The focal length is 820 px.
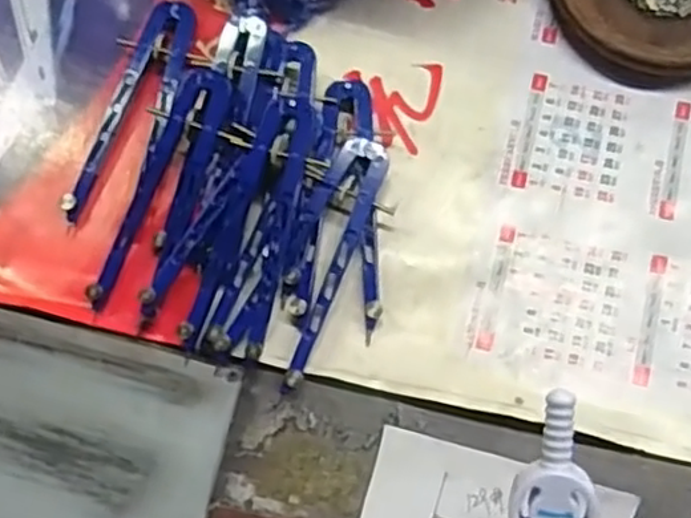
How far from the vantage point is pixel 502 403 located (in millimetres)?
354

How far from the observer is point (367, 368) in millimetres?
365

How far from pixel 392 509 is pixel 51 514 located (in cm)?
14.3

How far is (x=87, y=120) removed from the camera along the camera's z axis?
419 millimetres

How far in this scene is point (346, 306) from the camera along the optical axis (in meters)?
0.377

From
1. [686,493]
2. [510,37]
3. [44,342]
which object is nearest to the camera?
[686,493]

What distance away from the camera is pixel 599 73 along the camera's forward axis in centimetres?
40.8

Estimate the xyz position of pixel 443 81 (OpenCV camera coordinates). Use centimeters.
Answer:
(5.0, -8.8, 41.5)

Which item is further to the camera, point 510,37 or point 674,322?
point 510,37

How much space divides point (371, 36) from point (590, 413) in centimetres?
21.7

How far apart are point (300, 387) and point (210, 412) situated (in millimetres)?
41

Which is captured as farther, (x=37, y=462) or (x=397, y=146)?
(x=397, y=146)

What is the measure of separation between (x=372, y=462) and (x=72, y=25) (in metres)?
0.272

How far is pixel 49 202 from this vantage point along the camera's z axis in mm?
410

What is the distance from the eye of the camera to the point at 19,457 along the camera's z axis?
359 millimetres

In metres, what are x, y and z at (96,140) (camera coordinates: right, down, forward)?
(-0.121, -0.057, 0.412)

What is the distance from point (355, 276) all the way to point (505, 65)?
0.441ft

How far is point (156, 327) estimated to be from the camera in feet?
1.249

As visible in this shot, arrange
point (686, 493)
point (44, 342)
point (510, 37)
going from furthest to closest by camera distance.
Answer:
point (510, 37)
point (44, 342)
point (686, 493)

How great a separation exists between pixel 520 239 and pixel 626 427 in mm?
98

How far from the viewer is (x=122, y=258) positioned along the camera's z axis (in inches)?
15.31

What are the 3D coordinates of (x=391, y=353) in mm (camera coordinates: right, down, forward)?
(21, 43, 367)
